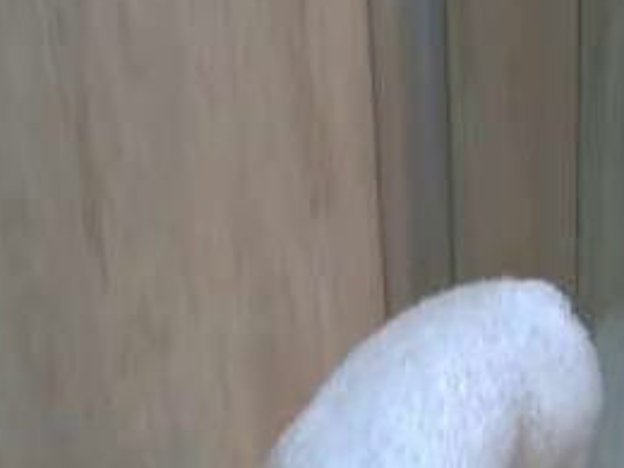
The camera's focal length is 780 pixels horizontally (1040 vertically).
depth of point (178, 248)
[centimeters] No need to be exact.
About 35 centimeters.
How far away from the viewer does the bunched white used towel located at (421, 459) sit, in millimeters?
About 172 millimeters.
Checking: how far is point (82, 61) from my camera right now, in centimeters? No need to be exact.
About 30 centimeters.
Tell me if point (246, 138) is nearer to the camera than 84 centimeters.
Yes.
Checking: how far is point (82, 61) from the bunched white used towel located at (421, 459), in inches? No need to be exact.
About 7 inches.
